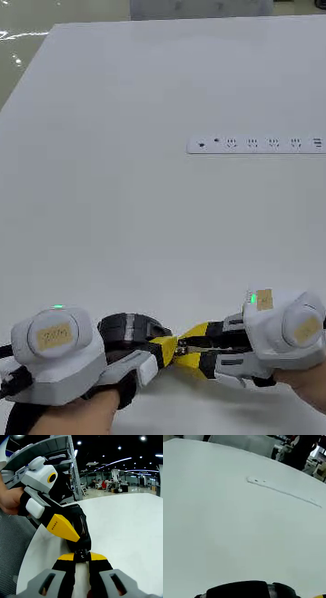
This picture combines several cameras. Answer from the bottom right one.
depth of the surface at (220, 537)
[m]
It's 0.228m away.
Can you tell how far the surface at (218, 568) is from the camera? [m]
Approximately 0.181m.
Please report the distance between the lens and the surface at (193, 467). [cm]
Roughly 43.2cm.
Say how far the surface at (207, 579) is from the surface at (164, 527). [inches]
~4.2in
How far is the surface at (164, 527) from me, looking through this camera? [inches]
8.2in.
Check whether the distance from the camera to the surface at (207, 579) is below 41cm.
Yes.
